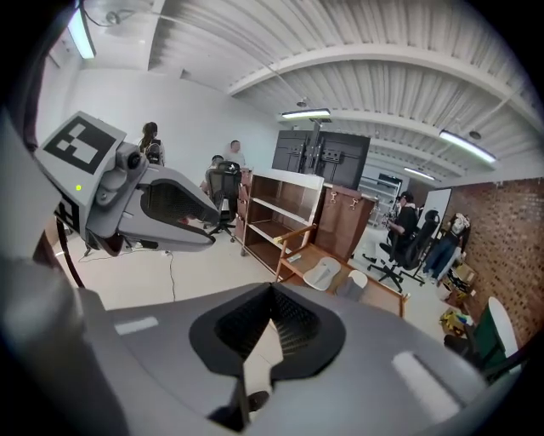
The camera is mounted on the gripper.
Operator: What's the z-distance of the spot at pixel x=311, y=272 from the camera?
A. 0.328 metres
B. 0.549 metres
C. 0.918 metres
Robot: B
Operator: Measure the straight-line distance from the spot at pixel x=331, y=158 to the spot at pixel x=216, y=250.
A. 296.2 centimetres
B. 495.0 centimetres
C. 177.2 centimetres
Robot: C
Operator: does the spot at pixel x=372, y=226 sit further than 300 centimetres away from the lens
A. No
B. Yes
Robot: B
